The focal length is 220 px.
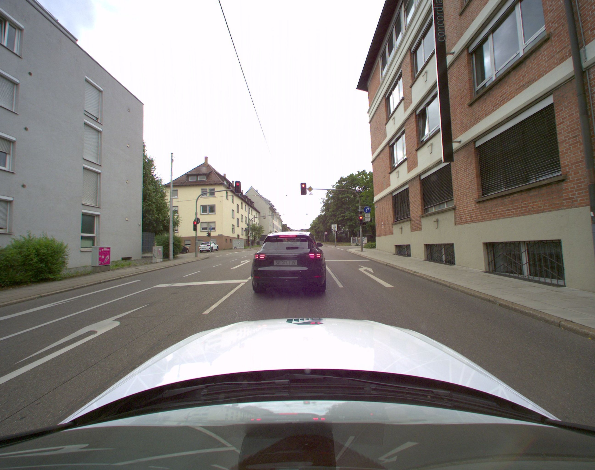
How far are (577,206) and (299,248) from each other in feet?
21.6

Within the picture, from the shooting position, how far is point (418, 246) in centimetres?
1248

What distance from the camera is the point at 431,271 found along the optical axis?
8282 millimetres

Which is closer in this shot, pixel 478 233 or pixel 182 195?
pixel 478 233

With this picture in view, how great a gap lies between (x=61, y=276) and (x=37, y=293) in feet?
8.93

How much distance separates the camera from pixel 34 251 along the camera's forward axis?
843cm

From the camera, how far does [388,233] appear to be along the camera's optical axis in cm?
1696

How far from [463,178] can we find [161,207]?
2236 cm

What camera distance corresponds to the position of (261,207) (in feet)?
227

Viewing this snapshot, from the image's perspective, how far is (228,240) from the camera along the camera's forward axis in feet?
132

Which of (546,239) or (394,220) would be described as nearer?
(546,239)

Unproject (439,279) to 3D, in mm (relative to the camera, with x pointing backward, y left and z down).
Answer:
(-7028, -4368, 1429)

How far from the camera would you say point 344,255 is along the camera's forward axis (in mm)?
17700

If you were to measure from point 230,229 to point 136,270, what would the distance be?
2978cm

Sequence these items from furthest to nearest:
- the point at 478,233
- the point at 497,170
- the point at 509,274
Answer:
the point at 478,233 > the point at 497,170 > the point at 509,274

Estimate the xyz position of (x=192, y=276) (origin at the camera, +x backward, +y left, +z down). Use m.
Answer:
(-9.36, 4.59, 1.78)

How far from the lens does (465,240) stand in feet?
28.9

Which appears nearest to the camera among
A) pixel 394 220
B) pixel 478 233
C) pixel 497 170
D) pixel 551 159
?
pixel 551 159

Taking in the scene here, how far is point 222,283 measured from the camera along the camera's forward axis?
24.4 feet

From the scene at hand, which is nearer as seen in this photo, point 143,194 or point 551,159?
point 551,159

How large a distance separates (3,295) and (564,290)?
51.3 feet

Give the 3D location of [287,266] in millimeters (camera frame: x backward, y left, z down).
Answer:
(-5359, 353, 783)

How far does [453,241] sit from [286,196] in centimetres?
2085
